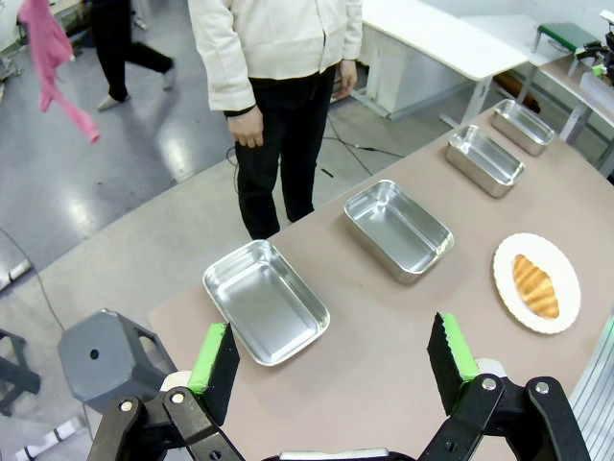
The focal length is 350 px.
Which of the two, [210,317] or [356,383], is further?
[210,317]

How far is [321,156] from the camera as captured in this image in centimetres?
205.0

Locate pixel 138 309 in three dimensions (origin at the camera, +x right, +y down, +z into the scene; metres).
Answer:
(-0.786, 0.345, 1.472)

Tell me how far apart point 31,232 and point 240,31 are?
73.91 inches

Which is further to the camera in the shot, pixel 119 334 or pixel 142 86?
pixel 142 86

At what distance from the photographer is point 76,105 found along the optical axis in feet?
7.928

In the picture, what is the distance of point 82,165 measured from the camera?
1.991m

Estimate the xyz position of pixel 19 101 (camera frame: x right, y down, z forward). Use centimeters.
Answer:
(-303.2, -141.6, 255.8)

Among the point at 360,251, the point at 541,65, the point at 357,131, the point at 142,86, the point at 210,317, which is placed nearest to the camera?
the point at 210,317

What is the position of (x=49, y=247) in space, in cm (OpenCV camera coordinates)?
(-148.5, 6.7, 162.1)

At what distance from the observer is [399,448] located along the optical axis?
429mm

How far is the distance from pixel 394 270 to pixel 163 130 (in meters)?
2.125

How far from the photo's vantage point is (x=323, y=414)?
0.458 metres

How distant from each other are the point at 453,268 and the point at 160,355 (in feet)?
3.910

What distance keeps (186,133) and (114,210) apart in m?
0.715

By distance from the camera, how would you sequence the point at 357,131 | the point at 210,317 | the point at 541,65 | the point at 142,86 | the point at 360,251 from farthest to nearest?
the point at 142,86 > the point at 357,131 > the point at 541,65 > the point at 360,251 > the point at 210,317

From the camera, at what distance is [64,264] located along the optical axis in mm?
1569

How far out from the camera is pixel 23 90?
105.35 inches

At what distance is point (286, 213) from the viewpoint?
1799mm

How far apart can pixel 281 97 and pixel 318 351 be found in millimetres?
680

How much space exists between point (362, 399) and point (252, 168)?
87.3cm

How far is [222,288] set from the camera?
0.553 meters

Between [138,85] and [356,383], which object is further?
[138,85]
